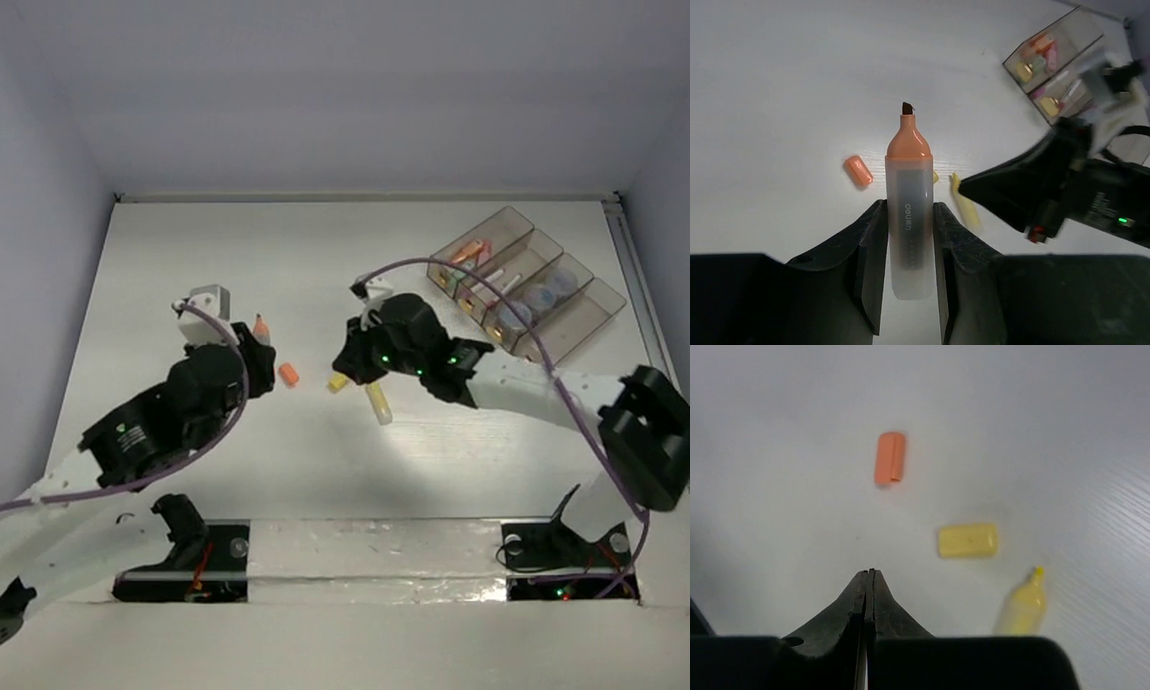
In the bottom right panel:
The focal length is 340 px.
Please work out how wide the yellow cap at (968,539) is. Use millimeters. 24 mm
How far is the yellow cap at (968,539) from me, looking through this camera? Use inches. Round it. 9 in
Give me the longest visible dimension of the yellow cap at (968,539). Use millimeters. 44 mm
